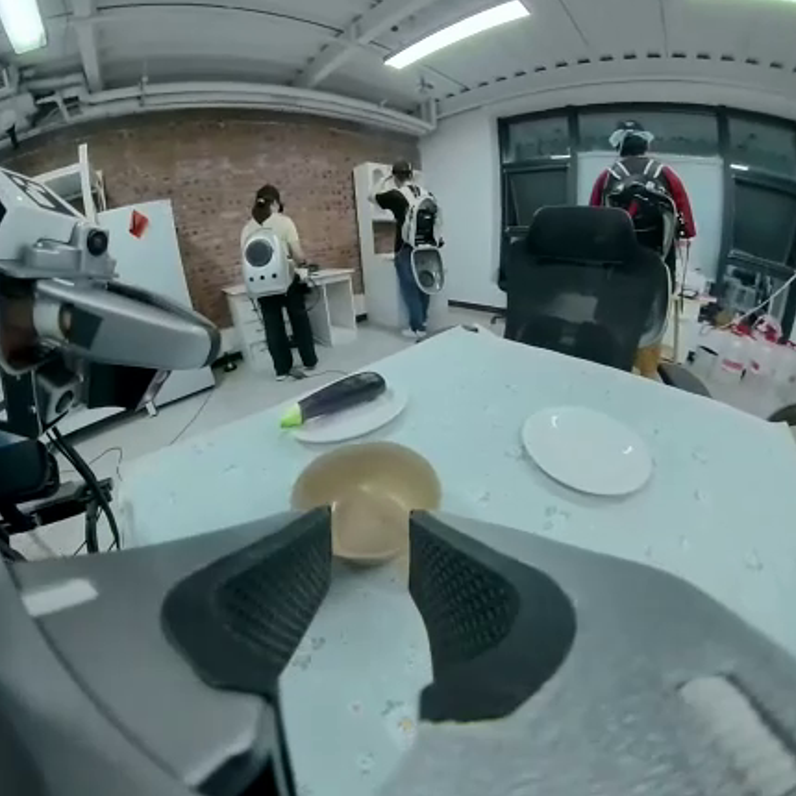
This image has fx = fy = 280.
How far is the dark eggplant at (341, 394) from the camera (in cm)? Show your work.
True span ≈ 14.4 cm
Edges: (285, 413), (384, 380)
Span in the image = √((384 - 285)² + (413 - 380)²) = 104 px
Distance = focal length · true span / span in the image = 280 · 14.4 / 104 = 38.8 cm
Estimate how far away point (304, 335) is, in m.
2.231
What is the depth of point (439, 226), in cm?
245.3
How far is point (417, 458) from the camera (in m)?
0.234
